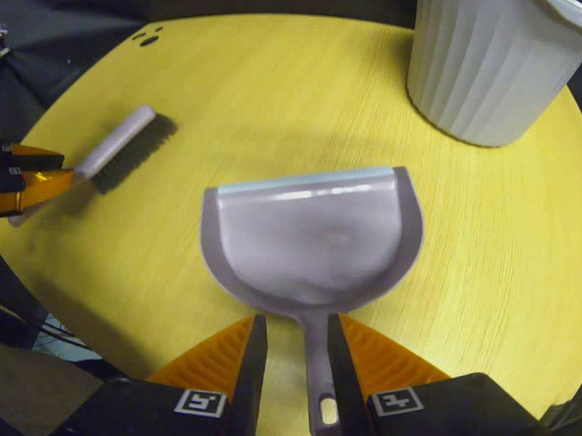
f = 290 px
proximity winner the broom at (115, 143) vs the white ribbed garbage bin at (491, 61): white ribbed garbage bin
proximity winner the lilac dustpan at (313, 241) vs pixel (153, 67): lilac dustpan at (313, 241)
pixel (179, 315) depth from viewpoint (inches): 10.2
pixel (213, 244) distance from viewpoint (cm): 26.2
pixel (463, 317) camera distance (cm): 22.2
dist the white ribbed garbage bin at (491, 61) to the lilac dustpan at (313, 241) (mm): 256
